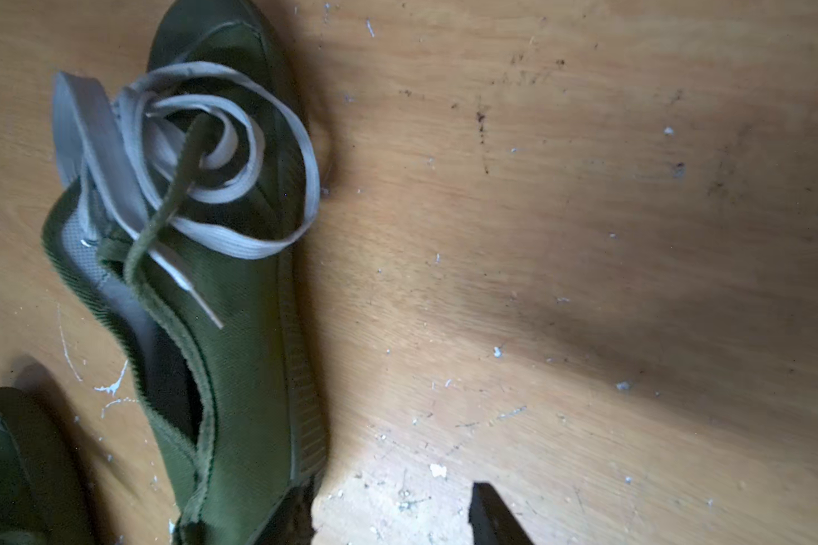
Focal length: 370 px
[request] In the tool frame, what is the left/right and up/down move toward the shoe @ [244, 338]?
[reply] left: 5.4 centimetres, then up: 0.7 centimetres
[request] What's the approach-axis offset to the shoe @ [244, 338] from the fingertips?
[reply] 6.2 centimetres
